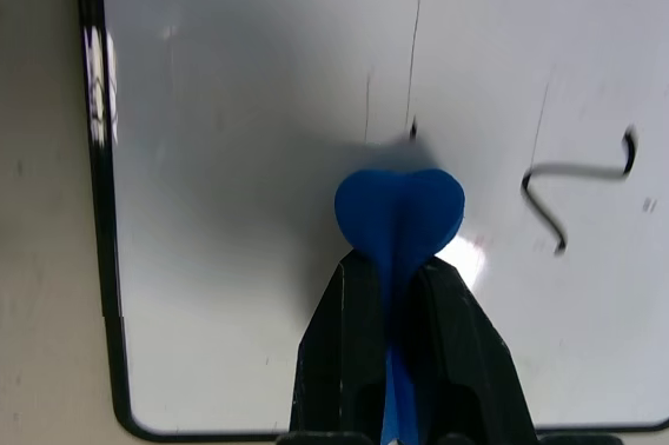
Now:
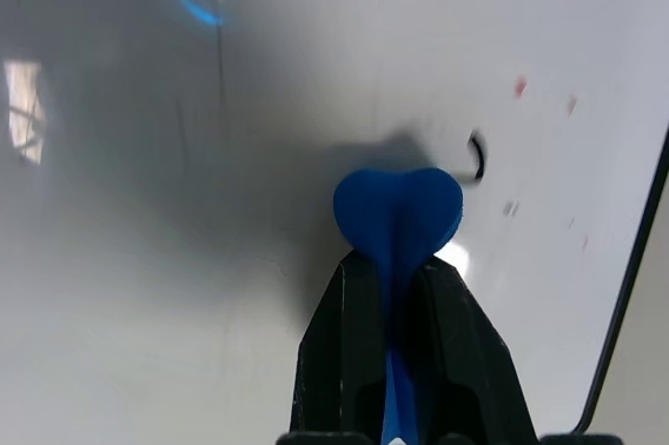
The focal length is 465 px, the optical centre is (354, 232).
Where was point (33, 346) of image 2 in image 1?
[173, 272]
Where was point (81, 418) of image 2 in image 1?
[209, 349]
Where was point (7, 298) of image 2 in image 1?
[155, 220]
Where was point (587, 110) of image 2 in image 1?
out of view
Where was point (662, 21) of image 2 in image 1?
out of view
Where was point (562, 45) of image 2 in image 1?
out of view
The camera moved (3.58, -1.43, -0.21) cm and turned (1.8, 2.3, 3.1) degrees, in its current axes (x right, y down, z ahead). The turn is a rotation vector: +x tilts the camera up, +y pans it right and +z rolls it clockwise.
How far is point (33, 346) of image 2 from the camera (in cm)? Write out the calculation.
Same point in image 1: (173, 272)
Lens distortion: small
Without the rotation = (173, 272) rotated by (-1.8, -2.3, -3.1) degrees = (153, 298)
Parallax in x = 153 - 33 = 120 px
Pixels from centre = 153 - 354 = -201 px
Depth = (focal length × move right - pixels from centre × move ahead) / parallax = (465 × 3.58 - (-201) × (-0.21)) / 120 = (1664.7 - 42.21) / 120 = 1622.49 / 120 = 13.5 cm
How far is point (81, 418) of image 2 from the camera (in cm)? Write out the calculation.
Same point in image 1: (209, 349)
Lens distortion: small
Without the rotation = (209, 349) rotated by (-1.8, -2.3, -3.1) degrees = (194, 375)
Parallax in x = 194 - 81 = 113 px
Pixels from centre = 194 - 354 = -160 px
Depth = (focal length × move right - pixels from centre × move ahead) / parallax = (465 × 3.58 - (-160) × (-0.21)) / 113 = (1664.7 - 33.6) / 113 = 1631.1 / 113 = 14.4 cm
